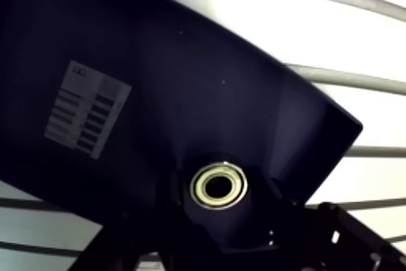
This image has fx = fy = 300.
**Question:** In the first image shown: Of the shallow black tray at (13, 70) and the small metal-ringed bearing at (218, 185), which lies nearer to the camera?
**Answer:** The shallow black tray.

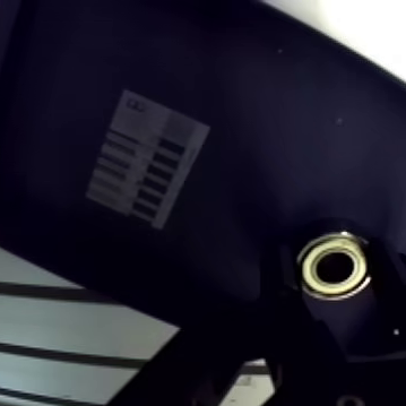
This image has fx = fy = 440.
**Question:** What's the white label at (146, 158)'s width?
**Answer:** I'd say 3.6 centimeters.

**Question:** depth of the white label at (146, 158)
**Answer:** Estimated at 16.4 centimeters.

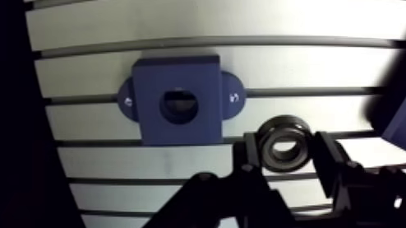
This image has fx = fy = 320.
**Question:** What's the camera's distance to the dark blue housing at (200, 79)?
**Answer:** The camera is 26.2 centimeters from the dark blue housing at (200, 79).

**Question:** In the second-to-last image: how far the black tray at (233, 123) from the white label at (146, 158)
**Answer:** Approximately 3.7 centimeters.

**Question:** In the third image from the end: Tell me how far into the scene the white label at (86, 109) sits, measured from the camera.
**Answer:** It's 16.2 centimeters away.

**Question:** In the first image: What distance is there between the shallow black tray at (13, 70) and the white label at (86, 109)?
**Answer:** Looks like 4.8 centimeters.

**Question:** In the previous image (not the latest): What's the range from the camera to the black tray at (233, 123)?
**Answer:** Roughly 15.8 centimeters from the viewpoint.

